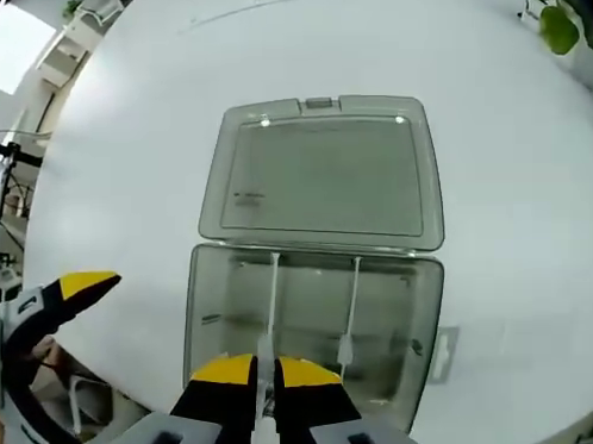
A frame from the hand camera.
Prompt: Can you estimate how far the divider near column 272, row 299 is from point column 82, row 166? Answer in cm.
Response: 39.1cm

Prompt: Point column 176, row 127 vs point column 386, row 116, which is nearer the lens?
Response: point column 386, row 116

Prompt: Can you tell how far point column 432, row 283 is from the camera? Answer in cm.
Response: 12.5cm

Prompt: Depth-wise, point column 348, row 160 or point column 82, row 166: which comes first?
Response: point column 348, row 160

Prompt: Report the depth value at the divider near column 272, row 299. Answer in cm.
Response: 18.4cm

